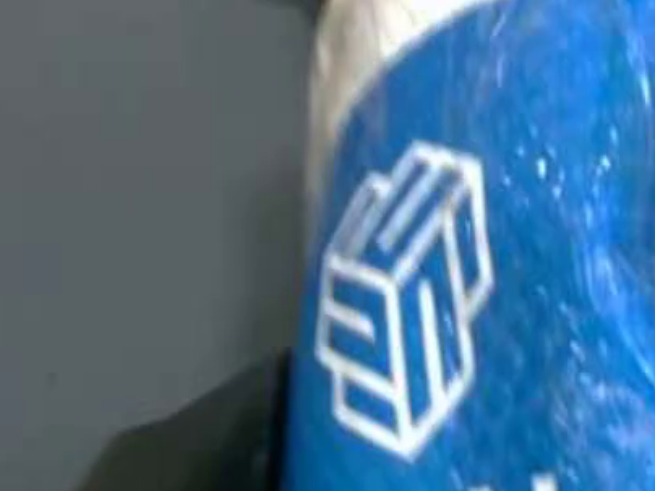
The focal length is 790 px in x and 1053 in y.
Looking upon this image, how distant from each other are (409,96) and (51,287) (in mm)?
91

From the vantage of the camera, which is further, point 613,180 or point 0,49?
point 0,49

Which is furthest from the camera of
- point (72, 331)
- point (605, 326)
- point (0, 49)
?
point (0, 49)

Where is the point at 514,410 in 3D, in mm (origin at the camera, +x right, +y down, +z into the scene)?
(22, 15, 90)

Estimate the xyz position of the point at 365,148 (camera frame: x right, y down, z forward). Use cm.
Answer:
(0.6, -1.0, 11.4)

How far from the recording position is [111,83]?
0.656 feet

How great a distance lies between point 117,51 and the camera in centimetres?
20.6

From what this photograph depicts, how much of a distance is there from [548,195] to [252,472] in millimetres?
51

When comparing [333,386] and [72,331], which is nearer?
[333,386]

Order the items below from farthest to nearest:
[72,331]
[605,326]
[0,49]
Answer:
1. [0,49]
2. [72,331]
3. [605,326]

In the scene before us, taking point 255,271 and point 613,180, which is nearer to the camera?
point 613,180

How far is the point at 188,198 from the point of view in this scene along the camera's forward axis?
0.183 metres

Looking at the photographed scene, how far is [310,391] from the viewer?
10.9cm

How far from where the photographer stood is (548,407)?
8.8 cm

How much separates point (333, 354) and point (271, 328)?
2.36 inches

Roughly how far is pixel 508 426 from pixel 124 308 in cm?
10.0

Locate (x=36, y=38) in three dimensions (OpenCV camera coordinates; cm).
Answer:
(-6.6, -3.6, 20.7)

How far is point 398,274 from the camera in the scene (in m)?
0.104

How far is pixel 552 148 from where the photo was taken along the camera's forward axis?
9.8cm

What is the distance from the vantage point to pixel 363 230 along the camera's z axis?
0.110 meters

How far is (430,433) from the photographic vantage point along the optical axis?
0.094 m
